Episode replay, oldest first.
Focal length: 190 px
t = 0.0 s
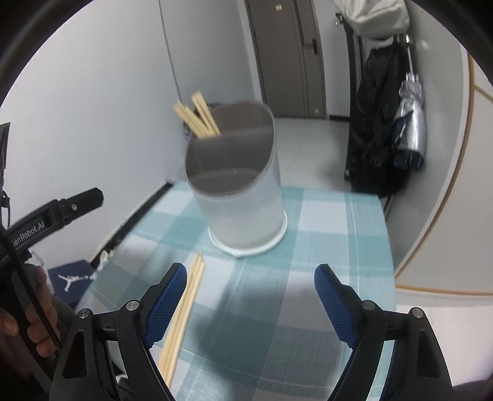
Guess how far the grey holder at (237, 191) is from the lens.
17.9cm
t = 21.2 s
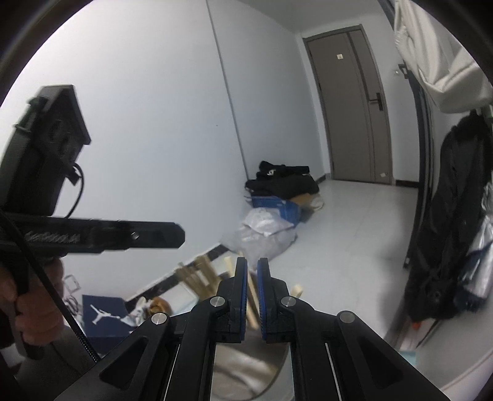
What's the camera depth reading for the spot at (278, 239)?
116.4cm
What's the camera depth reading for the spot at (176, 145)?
97.6cm
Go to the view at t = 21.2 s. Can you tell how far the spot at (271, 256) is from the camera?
112.1cm
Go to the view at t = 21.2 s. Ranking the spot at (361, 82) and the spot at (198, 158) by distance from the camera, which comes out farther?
the spot at (361, 82)
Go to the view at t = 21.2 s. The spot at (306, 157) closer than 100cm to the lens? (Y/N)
N
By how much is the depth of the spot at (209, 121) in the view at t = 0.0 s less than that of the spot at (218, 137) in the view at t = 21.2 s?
95.0cm
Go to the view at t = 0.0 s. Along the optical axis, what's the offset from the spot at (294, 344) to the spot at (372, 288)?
2.5cm
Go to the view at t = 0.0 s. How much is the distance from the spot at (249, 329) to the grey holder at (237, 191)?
14.3cm
